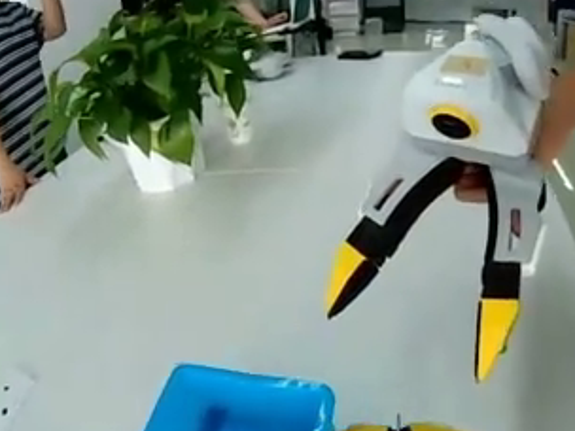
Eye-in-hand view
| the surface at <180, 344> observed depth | 36.3 cm |
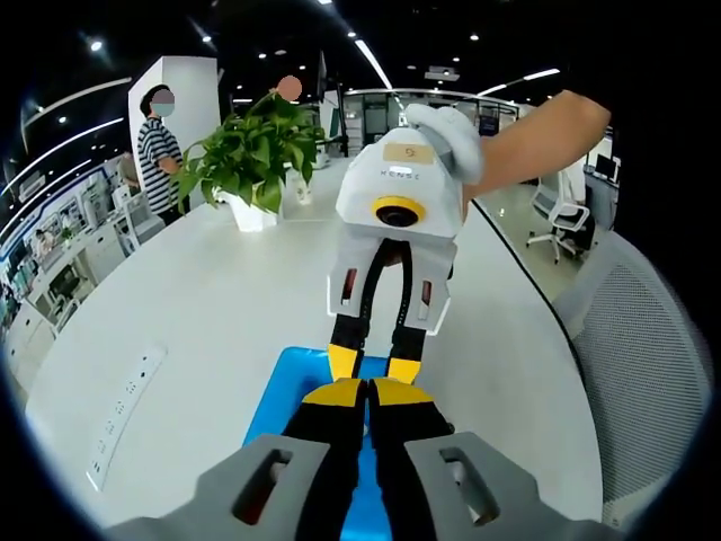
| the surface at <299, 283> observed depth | 38.0 cm |
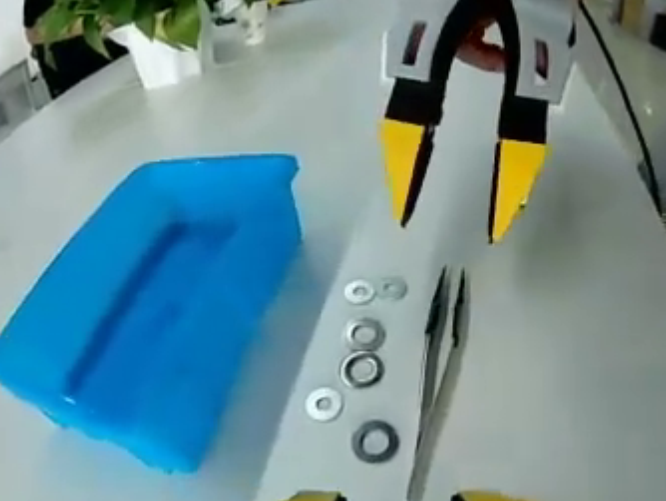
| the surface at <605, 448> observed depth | 12.7 cm |
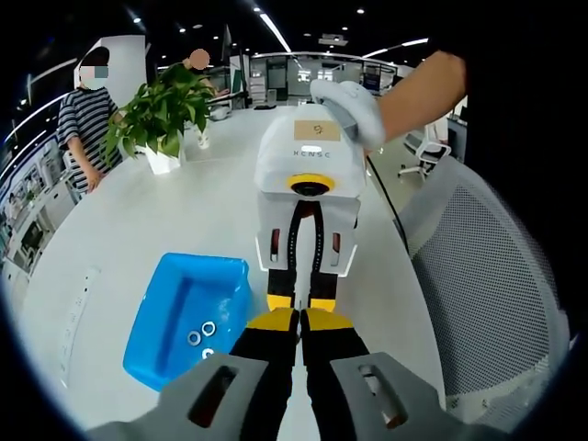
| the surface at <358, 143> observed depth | 11.5 cm |
